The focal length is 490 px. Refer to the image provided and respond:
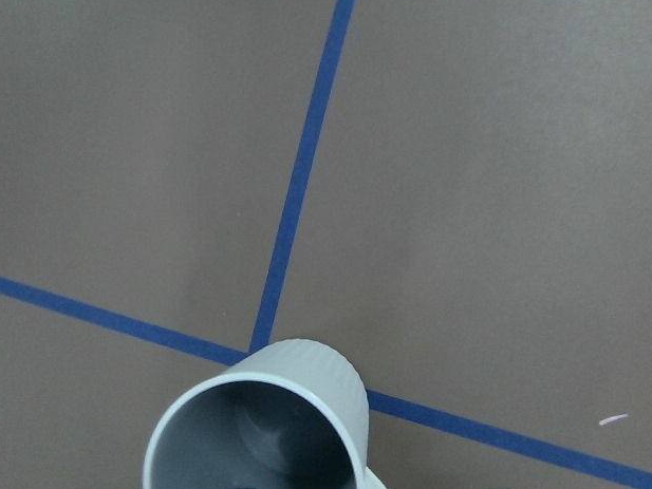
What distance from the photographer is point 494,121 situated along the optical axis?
0.843 ft

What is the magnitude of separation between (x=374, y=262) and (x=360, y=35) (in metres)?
0.125

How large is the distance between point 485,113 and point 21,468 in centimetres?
33.1

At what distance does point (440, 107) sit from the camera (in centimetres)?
26.1

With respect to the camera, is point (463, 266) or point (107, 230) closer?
point (463, 266)

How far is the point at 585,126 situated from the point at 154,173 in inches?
9.25

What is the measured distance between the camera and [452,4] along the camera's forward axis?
261mm

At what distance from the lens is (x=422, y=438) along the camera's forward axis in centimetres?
25.9

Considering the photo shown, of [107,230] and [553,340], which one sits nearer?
[553,340]

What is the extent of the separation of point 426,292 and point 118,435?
191 mm

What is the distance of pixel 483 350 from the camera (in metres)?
0.255

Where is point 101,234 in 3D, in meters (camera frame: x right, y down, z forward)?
(-0.129, -0.005, 0.283)

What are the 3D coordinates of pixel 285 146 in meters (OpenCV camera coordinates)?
(-0.022, -0.055, 0.271)

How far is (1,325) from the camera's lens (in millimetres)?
289

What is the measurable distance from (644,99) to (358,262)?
0.169 metres

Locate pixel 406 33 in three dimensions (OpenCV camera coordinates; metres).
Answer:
(0.044, -0.115, 0.264)

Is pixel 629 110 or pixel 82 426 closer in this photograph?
pixel 629 110

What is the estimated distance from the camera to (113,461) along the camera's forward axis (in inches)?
10.98

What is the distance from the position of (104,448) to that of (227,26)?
0.819ft

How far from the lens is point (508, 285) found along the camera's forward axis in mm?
254

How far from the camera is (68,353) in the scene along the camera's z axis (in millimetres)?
283
